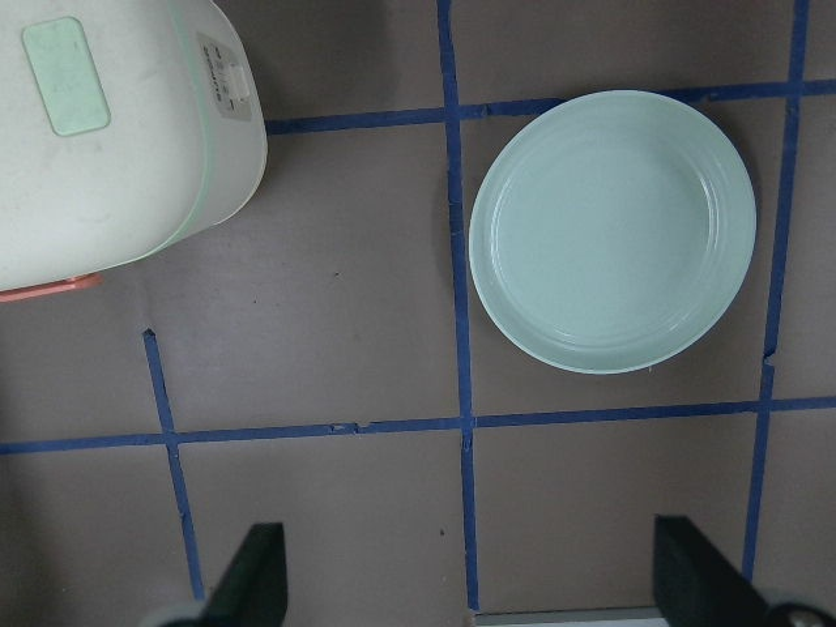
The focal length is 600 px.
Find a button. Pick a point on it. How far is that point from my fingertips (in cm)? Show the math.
Where the fingertips would meet: pixel (466, 536), depth ≈ 16.0 cm
Button: pixel (64, 56), depth ≈ 24.4 cm
Forward = object depth - fingertip depth = 24.4 - 16.0 = 8.4 cm
Right of the fingertips ≈ -15.8 cm
Down from the fingertips ≈ -16.3 cm
Straight-line distance = sqrt(forward^2 + right^2 + down^2) = sqrt(8.4^2 + (-15.8)^2 + (-16.3)^2) = 24.2 cm
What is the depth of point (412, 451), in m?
0.50
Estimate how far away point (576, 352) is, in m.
0.46
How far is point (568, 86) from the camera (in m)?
0.42
